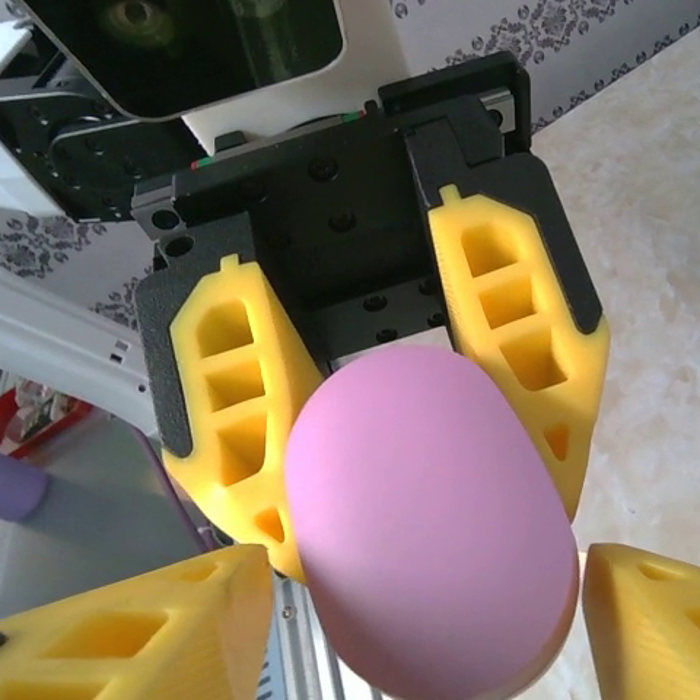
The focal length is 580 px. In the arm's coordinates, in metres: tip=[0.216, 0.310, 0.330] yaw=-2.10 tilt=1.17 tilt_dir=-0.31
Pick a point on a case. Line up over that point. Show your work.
Case: at (425, 498)
Where the gripper would land: (428, 572)
Error right in the picture: about 0.008 m
Error up in the picture: about 0.004 m
Picture right, in the arm's axes = (cos(yaw), sin(yaw)) = (cos(-2.10), sin(-2.10)) = (-0.505, -0.863)
Picture up, in the arm's axes = (-sin(yaw), cos(yaw)) = (0.863, -0.505)
Move = error right * picture right + error up * picture up = 0.008 * (-0.505, -0.863) + 0.004 * (0.863, -0.505) = (-0.001, -0.009) m
Target = tip + move = (0.216, 0.310) + (-0.001, -0.009) = (0.215, 0.301) m
Length of the move = sqrt((-0.001)^2 + (-0.009)^2) = 0.009 m
Lined up before moving (within 0.02 m)? 0.009 < 0.02, so yes
